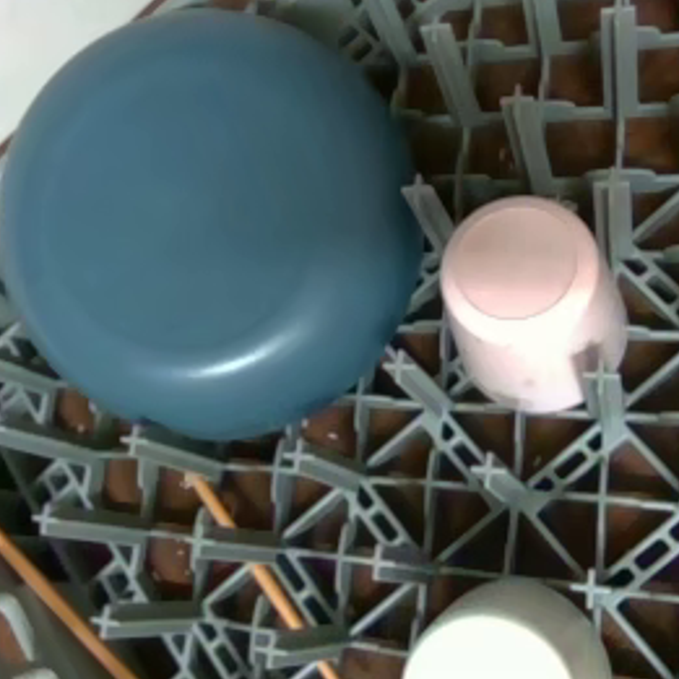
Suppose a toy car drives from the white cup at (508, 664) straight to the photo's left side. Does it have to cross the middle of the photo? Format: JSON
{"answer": "yes"}
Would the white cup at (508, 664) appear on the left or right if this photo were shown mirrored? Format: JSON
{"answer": "left"}
